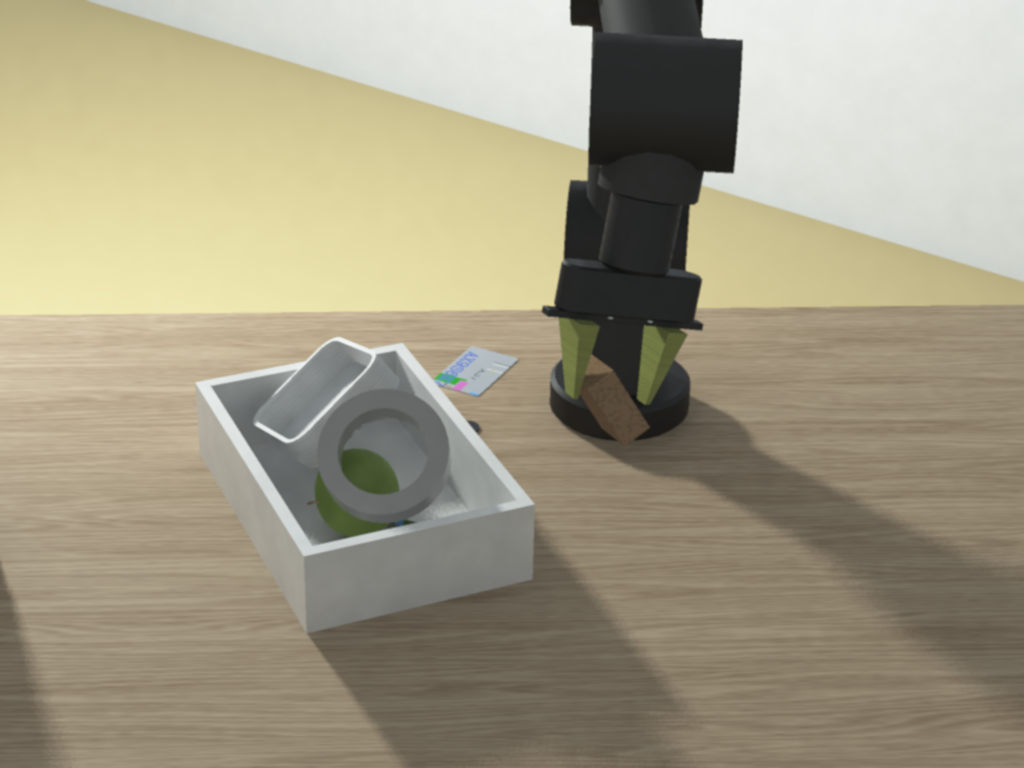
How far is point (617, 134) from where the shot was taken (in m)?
1.573

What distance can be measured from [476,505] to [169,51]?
11.742 feet

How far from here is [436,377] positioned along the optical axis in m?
2.071

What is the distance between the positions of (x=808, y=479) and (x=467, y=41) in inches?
118.95

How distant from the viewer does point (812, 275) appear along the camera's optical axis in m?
4.189

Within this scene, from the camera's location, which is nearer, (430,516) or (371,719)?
(371,719)

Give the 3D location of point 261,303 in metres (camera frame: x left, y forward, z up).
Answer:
(0.479, 4.041, 0.154)

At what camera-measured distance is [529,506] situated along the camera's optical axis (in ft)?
5.700

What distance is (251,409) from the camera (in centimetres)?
192.9

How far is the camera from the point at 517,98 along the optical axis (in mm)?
4771

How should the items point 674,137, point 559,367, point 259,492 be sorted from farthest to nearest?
point 559,367 → point 259,492 → point 674,137

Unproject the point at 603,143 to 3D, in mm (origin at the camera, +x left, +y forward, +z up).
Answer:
(-68, 1579, 180)

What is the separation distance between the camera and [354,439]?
1962mm

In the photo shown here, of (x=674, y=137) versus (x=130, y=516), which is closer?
(x=674, y=137)

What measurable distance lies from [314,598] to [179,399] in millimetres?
404

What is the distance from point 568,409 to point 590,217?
19.4 cm

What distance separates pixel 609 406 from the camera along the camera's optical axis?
1.642 metres
